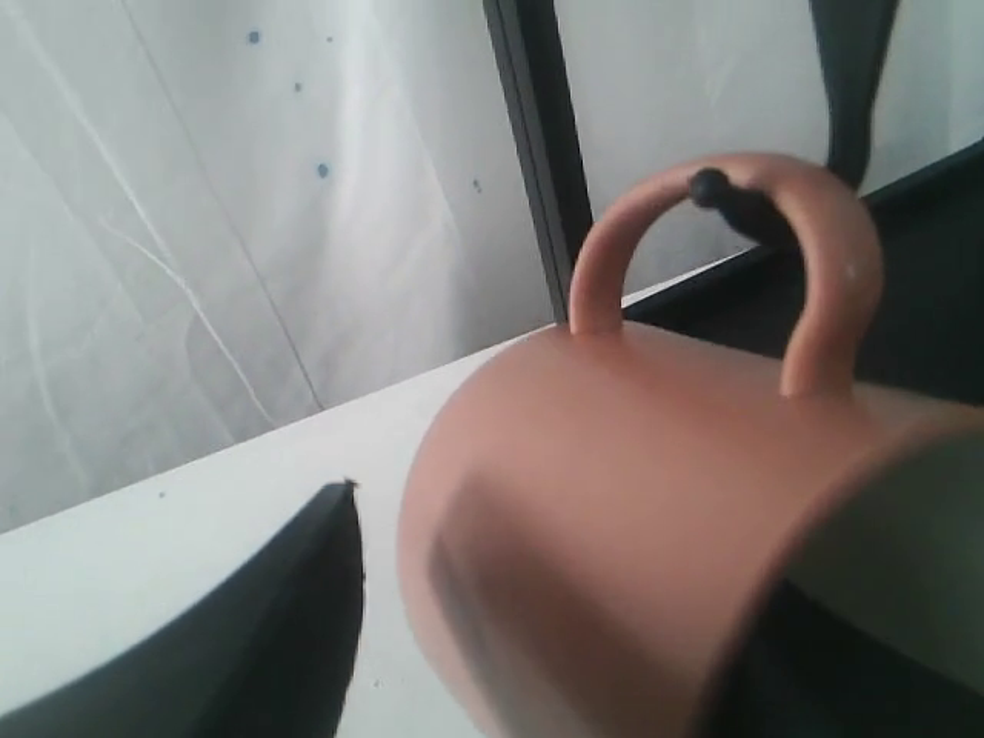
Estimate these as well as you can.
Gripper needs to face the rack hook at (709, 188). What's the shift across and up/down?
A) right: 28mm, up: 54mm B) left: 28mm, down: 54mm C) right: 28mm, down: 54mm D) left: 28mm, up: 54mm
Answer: A
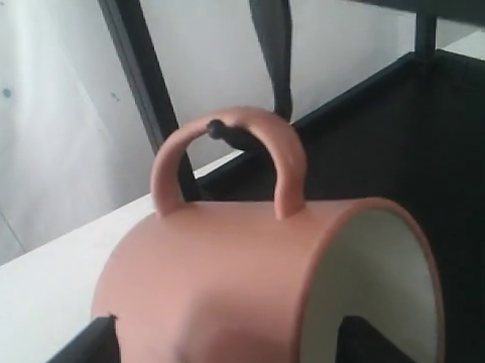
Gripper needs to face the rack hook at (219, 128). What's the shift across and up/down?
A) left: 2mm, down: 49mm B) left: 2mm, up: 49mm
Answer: B
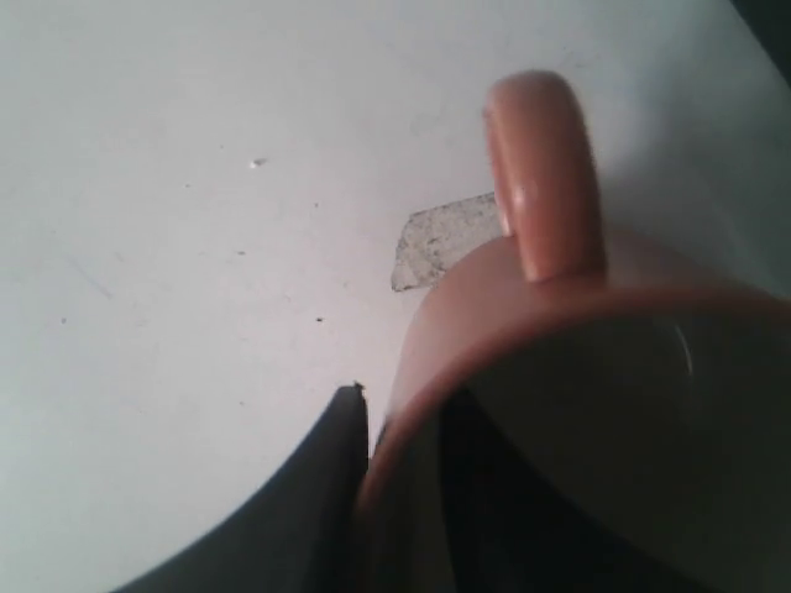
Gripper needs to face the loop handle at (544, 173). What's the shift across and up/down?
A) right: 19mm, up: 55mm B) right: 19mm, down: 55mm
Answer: A
